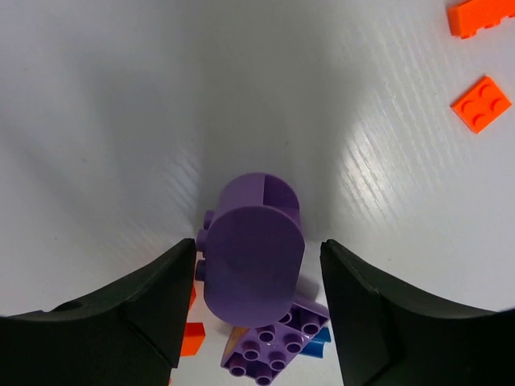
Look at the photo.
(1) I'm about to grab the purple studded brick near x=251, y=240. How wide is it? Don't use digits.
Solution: four centimetres
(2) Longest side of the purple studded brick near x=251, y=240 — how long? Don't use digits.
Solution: seven centimetres
